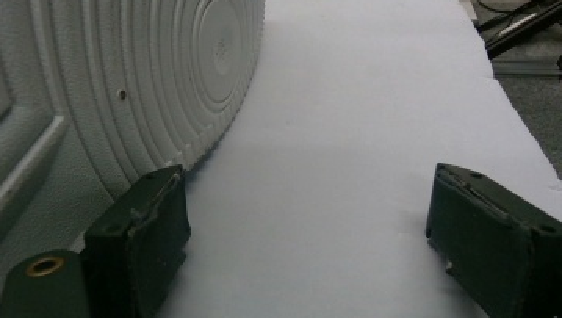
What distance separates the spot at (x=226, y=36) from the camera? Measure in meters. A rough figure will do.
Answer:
It's roughly 0.12 meters from the lens.
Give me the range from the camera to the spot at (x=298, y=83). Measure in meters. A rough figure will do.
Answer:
Estimated at 0.16 meters.
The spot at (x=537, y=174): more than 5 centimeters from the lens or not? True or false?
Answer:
true
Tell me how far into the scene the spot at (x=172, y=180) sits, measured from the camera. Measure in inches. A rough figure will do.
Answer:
3 inches from the camera.
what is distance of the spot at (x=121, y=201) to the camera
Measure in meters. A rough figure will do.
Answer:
I'd estimate 0.07 meters.
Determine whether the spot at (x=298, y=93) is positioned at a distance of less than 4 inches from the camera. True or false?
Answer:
false
